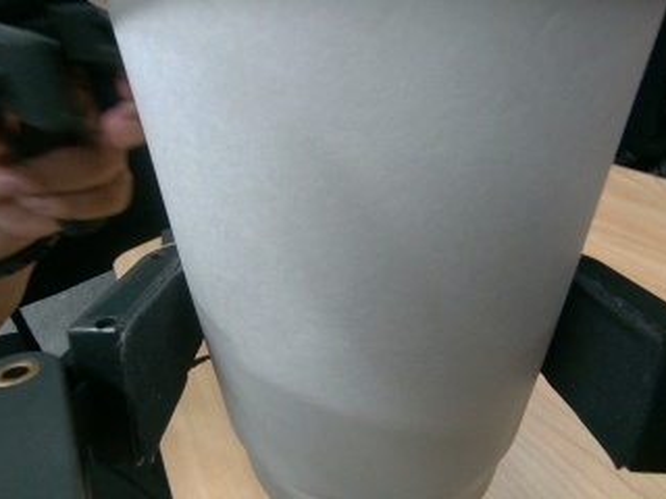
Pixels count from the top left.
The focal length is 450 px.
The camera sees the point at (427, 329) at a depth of 56 millimetres.
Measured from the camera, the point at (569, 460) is 300 millimetres away.
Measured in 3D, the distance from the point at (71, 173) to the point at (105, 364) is 176 millimetres.
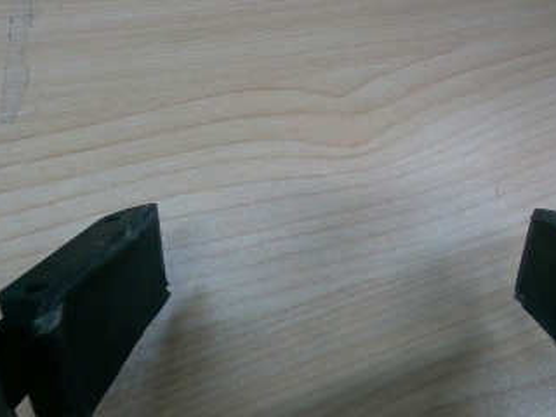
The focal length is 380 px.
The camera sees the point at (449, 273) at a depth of 110 millimetres.
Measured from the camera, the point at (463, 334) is 101 millimetres away.
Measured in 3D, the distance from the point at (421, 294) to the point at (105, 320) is 82 millimetres.
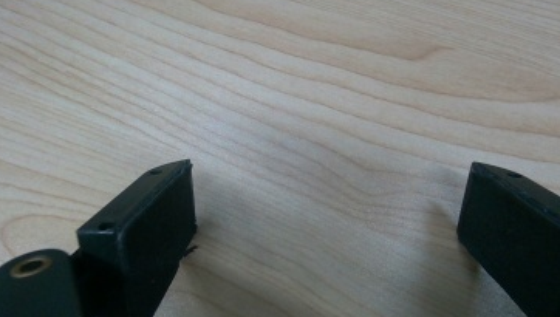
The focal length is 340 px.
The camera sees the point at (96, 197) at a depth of 113 millimetres.
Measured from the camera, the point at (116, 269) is 61 millimetres away.
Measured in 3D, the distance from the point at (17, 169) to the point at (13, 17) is 82 millimetres.
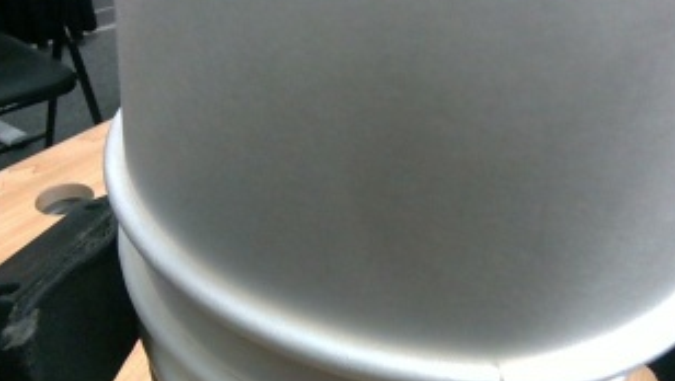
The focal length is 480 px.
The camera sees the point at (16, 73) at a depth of 1048 millimetres.
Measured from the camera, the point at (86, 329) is 70 millimetres away.
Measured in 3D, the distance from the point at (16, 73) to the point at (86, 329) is 1226 millimetres.
